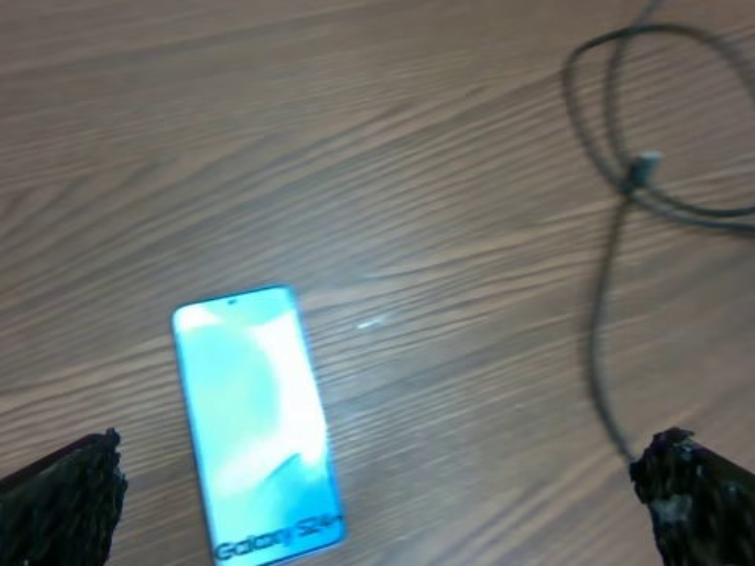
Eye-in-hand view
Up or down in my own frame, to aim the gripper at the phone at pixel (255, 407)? down
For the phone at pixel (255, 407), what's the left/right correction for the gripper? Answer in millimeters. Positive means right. -66
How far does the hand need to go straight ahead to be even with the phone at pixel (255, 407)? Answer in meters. 0.171
